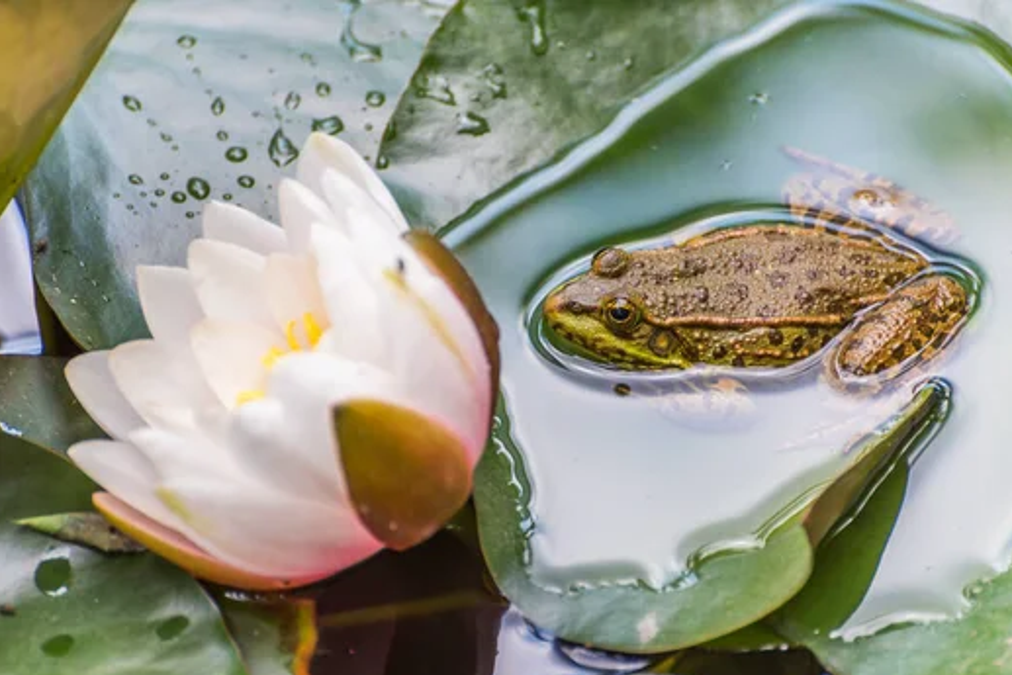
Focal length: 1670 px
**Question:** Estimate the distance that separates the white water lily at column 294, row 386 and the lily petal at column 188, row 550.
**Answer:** Close to 3.9 cm.

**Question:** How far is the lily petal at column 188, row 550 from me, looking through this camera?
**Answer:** Maybe 27.1 cm.

